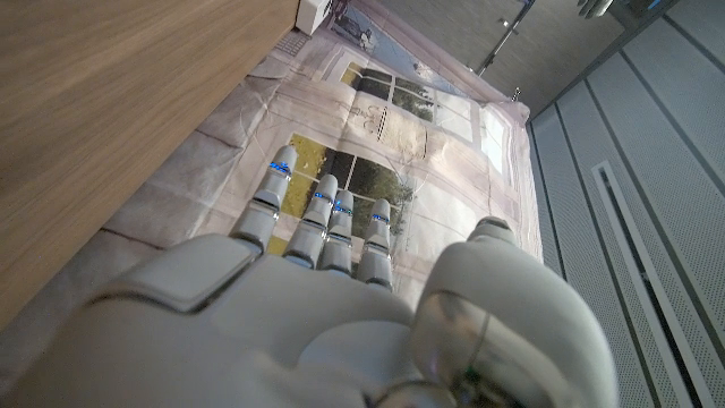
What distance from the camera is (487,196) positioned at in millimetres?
605

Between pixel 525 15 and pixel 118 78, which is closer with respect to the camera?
pixel 118 78

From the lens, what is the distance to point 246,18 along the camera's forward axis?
0.42 m

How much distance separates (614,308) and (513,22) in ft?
5.12

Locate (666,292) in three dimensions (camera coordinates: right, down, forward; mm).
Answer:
(1152, 285, 970)

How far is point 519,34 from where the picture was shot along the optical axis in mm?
1608

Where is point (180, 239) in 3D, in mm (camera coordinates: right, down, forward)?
(-257, 34, 347)

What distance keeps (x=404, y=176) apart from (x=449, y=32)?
1.60 meters

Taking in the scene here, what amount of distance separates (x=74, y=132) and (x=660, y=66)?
88.15 inches

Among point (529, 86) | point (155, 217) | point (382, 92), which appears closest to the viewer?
point (155, 217)

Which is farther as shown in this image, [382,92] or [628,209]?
[628,209]

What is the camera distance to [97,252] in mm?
310

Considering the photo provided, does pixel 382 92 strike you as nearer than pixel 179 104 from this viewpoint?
No

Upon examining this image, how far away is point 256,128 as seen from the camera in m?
0.46

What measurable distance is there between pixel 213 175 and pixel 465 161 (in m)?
0.53

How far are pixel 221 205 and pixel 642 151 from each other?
72.27 inches

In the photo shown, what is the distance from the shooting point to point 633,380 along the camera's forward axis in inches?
37.24

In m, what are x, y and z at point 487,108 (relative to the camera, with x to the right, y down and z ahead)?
(0.366, -0.294, 0.765)

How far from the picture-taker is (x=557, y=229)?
1472mm

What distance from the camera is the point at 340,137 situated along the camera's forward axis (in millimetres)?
504

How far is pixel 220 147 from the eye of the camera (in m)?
0.42

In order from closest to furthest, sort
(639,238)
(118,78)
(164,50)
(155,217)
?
(118,78) → (164,50) → (155,217) → (639,238)

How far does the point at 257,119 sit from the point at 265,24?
0.19m
